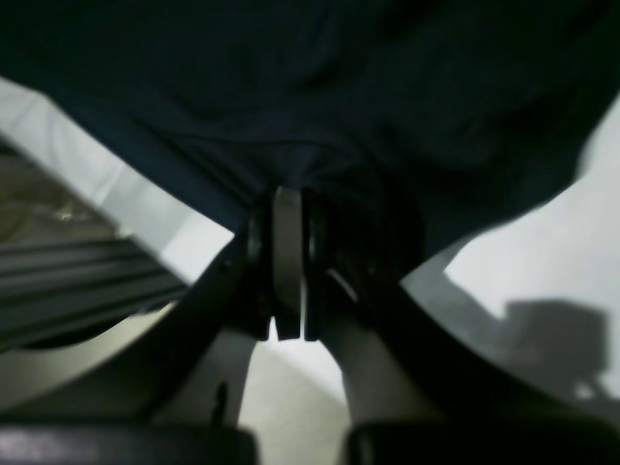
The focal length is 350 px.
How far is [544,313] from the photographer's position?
0.698 ft

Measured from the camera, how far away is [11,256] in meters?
0.27

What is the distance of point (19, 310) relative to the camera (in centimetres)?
26.3

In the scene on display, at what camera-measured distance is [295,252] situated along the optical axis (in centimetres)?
9.2

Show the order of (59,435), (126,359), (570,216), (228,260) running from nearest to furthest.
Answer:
(59,435), (126,359), (228,260), (570,216)

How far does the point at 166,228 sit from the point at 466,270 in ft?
0.73

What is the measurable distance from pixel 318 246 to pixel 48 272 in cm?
28.7

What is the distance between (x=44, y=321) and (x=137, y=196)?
0.432 ft

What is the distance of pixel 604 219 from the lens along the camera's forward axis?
20.0 cm

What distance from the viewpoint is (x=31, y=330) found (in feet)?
0.92

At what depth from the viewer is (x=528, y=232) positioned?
8.22 inches

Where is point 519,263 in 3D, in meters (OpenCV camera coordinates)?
(0.123, 0.018, 0.214)

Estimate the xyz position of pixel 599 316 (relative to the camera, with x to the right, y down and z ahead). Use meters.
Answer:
(0.163, 0.047, 0.205)

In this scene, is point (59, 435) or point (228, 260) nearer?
point (59, 435)

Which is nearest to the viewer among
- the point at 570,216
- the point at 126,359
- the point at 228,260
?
the point at 126,359

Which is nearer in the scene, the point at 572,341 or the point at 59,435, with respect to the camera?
the point at 59,435

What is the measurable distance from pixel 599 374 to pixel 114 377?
25.4 cm

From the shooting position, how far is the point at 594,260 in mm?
203

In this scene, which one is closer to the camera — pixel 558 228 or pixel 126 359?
pixel 126 359

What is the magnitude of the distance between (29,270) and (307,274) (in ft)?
0.93

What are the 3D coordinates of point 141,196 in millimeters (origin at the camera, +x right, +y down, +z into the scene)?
(-140, -30, 287)

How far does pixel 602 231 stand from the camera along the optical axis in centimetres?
20.1

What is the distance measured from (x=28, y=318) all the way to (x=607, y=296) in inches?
15.73
